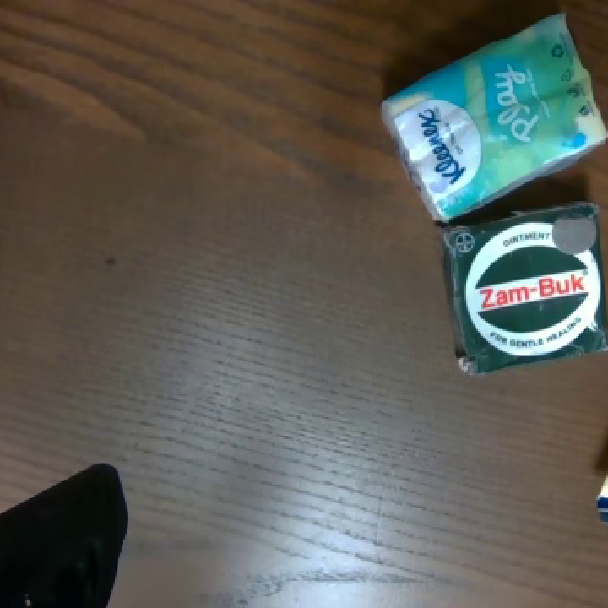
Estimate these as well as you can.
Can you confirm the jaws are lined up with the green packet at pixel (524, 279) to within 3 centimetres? no
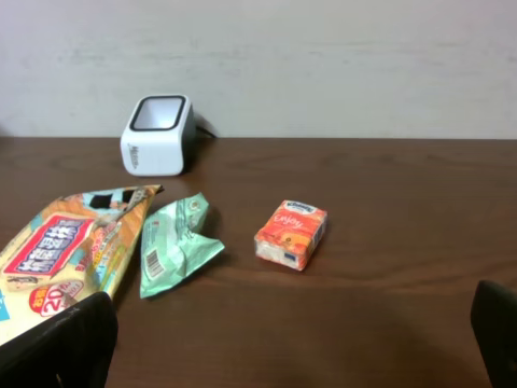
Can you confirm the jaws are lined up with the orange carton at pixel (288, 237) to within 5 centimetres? no
